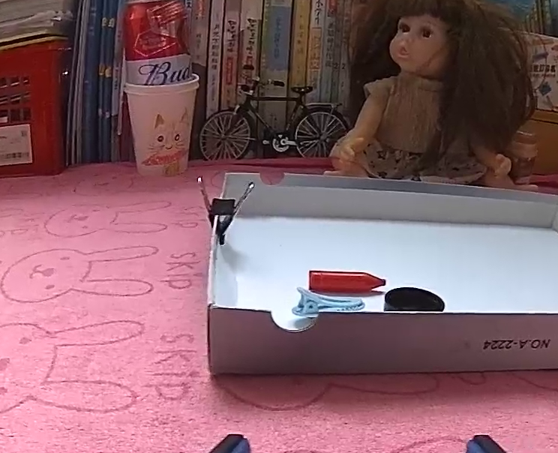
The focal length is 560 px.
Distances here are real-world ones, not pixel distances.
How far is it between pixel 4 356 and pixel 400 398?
0.201 m

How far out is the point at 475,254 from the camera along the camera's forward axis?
0.406 metres

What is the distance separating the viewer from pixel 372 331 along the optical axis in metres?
0.245

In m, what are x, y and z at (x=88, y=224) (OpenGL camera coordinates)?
(-0.155, 0.005, -0.438)

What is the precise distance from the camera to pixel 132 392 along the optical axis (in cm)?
24.0

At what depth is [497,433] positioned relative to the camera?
21.7 centimetres

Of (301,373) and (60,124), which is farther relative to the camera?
(60,124)

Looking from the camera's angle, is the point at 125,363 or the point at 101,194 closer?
the point at 125,363

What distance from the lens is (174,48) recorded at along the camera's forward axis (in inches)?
20.87

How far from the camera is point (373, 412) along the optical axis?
0.763ft

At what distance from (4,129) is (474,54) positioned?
0.501 metres

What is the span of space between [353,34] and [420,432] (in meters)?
0.482

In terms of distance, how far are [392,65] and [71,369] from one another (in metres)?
0.452

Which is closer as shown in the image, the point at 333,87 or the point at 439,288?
the point at 439,288

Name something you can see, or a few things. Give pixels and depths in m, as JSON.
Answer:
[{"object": "red crayon", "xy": [346, 280], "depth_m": 0.329}, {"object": "doll", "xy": [433, 87], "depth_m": 0.549}, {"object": "can", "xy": [157, 38], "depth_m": 0.519}, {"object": "white cardboard tray", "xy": [463, 349], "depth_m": 0.252}]

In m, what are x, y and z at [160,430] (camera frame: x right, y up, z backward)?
(-0.051, -0.082, -0.217)

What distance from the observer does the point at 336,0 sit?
0.625m

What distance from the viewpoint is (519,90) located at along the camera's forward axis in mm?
525
